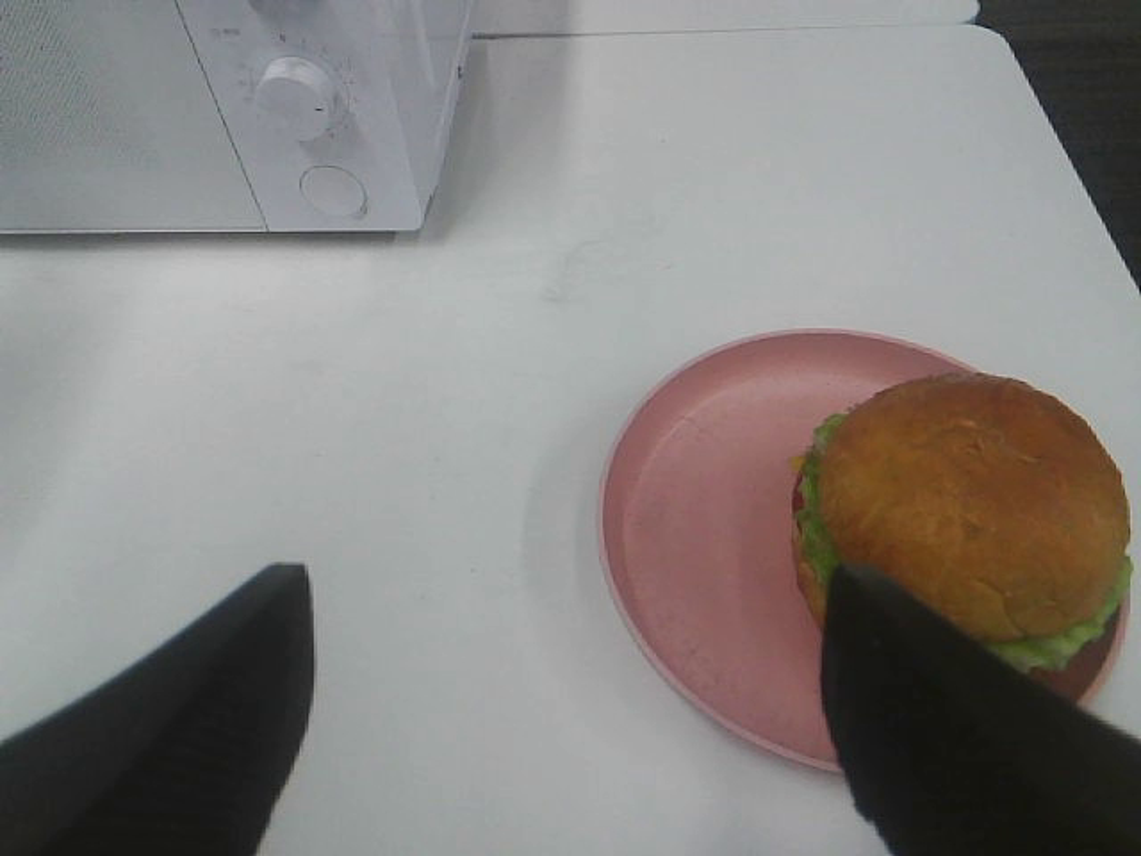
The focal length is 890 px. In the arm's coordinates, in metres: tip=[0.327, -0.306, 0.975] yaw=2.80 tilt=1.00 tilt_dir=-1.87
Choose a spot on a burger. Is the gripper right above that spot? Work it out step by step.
Burger: at (972, 507)
Where the gripper would land: below the picture
Error right in the picture: about 0.128 m
Error up in the picture: about 0.096 m
Picture right, in the arm's axes = (cos(yaw), sin(yaw)) = (cos(2.80), sin(2.80)) = (-0.942, 0.335)
Picture up, in the arm's axes = (-sin(yaw), cos(yaw)) = (-0.335, -0.942)
Move = error right * picture right + error up * picture up = 0.128 * (-0.942, 0.335) + 0.096 * (-0.335, -0.942) = (-0.153, -0.048) m
Goal = tip + move = (0.327, -0.306) + (-0.153, -0.048) = (0.174, -0.354) m
Distance to move = sqrt((-0.153)^2 + (-0.048)^2) = 0.160 m
Lined up (within 0.02 m)? 0.160 >= 0.02, so no
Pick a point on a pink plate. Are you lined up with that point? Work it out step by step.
Pink plate: at (705, 534)
Where the gripper would land: below the picture
Error right in the picture: about 0.053 m
Error up in the picture: about 0.138 m
Picture right, in the arm's axes = (cos(yaw), sin(yaw)) = (cos(2.80), sin(2.80)) = (-0.942, 0.335)
Picture up, in the arm's axes = (-sin(yaw), cos(yaw)) = (-0.335, -0.942)
Move = error right * picture right + error up * picture up = 0.053 * (-0.942, 0.335) + 0.138 * (-0.335, -0.942) = (-0.096, -0.112) m
Goal = tip + move = (0.327, -0.306) + (-0.096, -0.112) = (0.231, -0.418) m
Distance to move = sqrt((-0.096)^2 + (-0.112)^2) = 0.148 m
Lined up (within 0.02 m)? 0.148 >= 0.02, so no
